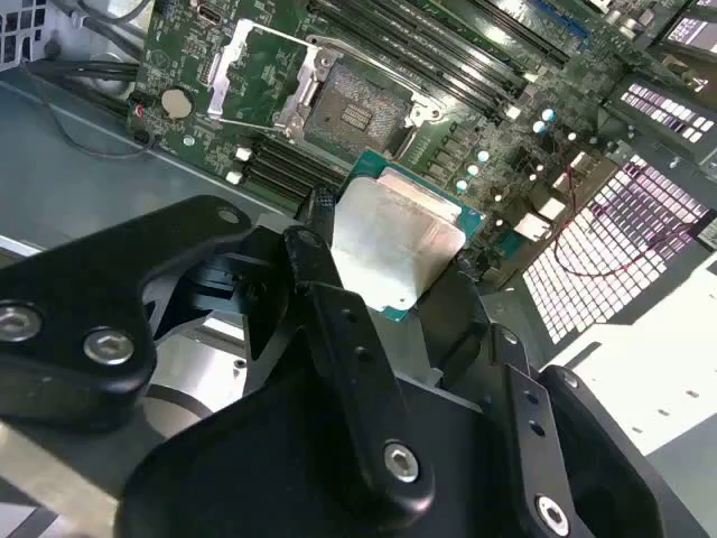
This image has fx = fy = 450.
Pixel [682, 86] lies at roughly 9in from the camera.
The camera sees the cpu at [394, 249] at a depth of 6in.
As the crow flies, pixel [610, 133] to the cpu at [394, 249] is 10in.
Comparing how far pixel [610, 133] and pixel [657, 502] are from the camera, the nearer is pixel [657, 502].
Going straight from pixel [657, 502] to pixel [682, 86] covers 9in.
